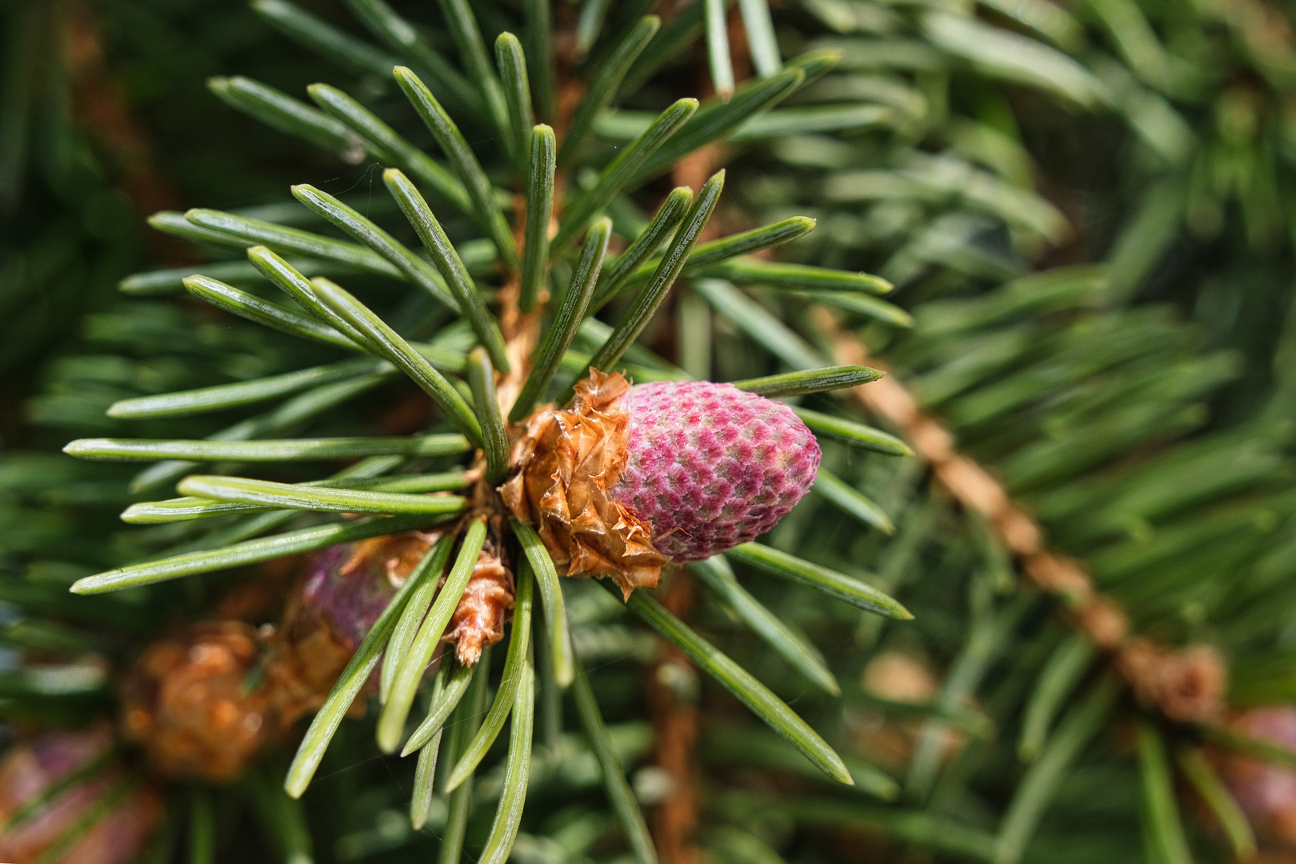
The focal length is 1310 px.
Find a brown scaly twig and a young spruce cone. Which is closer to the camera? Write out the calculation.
Brown scaly twig: at (1046, 569), depth ~ 10.5 cm
Young spruce cone: at (658, 473), depth ~ 6.5 cm
Comparison: 6.5 < 10.5
Closer to the camera: young spruce cone
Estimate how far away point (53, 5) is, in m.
0.106
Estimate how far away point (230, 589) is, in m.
0.094
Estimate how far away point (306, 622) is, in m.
0.074
